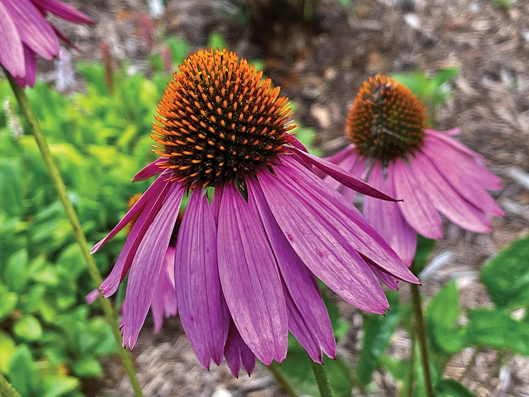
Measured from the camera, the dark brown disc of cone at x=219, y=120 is 18.0 cm away.
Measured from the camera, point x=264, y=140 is 17.8 cm away.
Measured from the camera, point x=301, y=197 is 16.6 cm away.
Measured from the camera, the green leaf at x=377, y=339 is 24.6 cm away.
